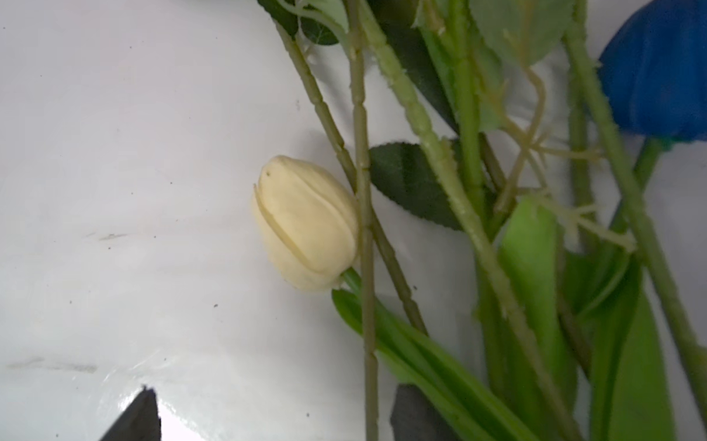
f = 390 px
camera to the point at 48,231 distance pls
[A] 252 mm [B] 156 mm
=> B
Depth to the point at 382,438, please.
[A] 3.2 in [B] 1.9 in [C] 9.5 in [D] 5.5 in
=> D
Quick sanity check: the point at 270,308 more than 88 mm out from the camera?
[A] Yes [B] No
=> A
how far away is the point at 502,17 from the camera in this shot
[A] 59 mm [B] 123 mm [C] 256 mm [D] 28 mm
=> B
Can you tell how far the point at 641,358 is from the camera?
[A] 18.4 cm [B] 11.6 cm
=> B
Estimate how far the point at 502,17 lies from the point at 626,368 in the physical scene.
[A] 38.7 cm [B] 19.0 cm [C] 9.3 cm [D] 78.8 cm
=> C
